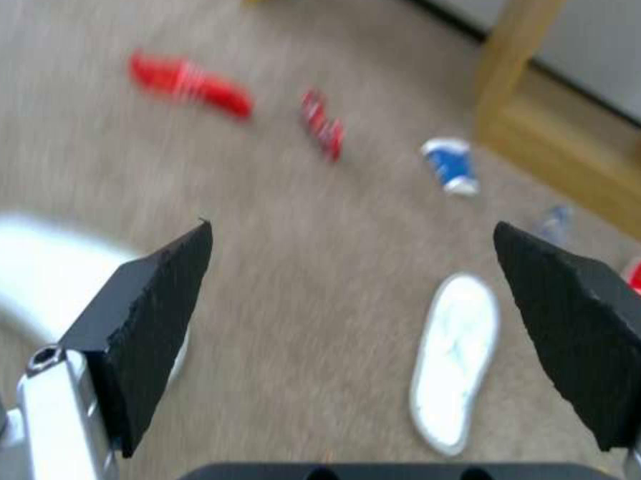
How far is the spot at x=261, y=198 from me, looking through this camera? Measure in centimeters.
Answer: 57.0 centimeters.
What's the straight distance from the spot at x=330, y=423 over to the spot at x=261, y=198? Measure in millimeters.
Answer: 290 millimeters.
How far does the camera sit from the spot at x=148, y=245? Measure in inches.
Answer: 18.3 inches.
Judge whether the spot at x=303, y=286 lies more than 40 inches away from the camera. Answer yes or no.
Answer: No.
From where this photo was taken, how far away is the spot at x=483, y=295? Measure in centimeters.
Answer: 56.3 centimeters.
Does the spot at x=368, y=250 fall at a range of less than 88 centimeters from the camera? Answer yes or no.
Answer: Yes.
